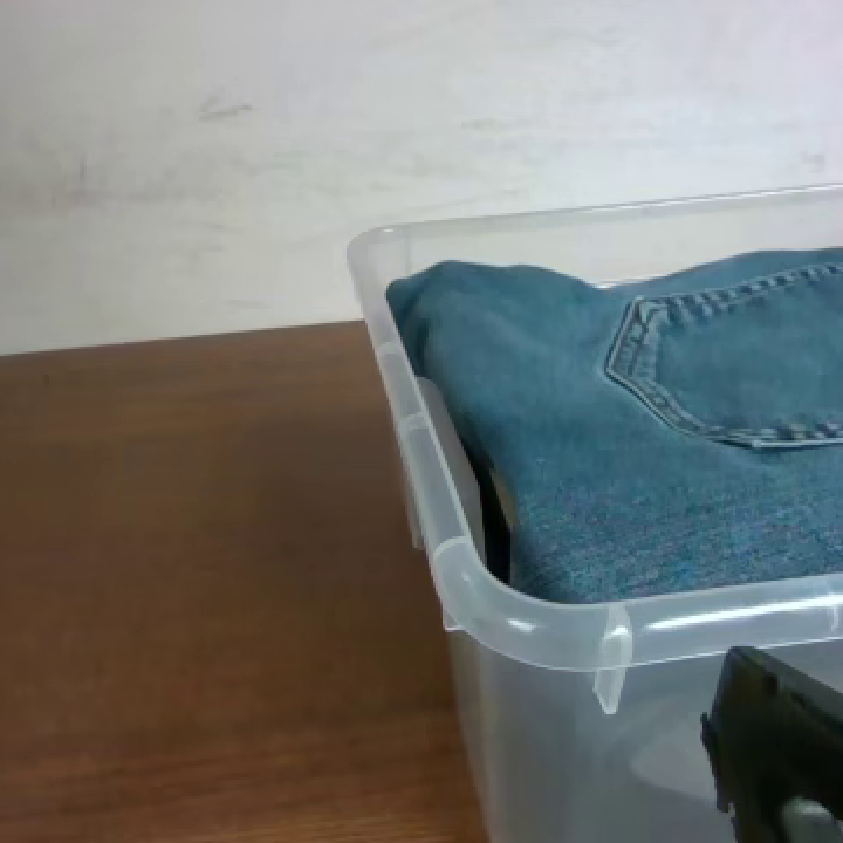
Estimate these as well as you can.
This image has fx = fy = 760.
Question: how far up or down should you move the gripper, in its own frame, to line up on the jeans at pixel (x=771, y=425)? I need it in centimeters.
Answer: down 3.5 cm

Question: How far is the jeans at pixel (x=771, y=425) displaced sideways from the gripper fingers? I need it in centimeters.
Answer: right 13.6 cm

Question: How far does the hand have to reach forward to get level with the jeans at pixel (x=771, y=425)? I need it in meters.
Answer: 0.147 m

